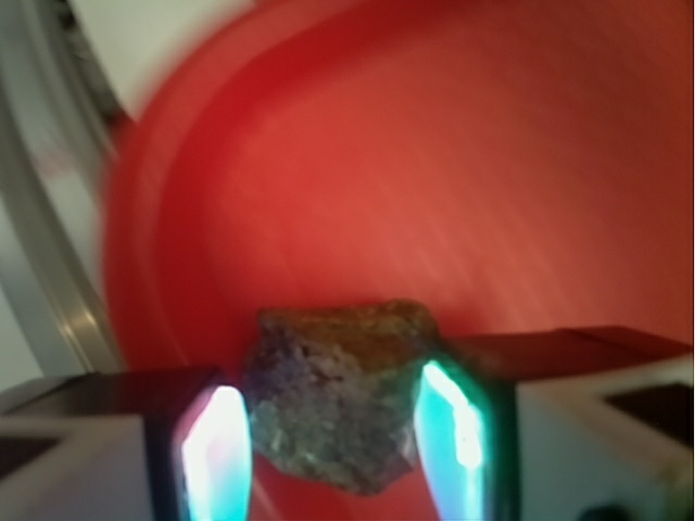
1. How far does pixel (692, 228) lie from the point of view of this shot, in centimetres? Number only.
7.8
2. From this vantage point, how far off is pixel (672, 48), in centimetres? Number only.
7.8
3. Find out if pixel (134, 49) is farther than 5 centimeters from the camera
yes
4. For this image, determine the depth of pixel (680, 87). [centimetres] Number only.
7.8
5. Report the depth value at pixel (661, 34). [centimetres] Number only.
7.8
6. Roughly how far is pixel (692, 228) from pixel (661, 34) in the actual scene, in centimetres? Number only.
5.1
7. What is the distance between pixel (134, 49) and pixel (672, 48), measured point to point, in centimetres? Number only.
13.7
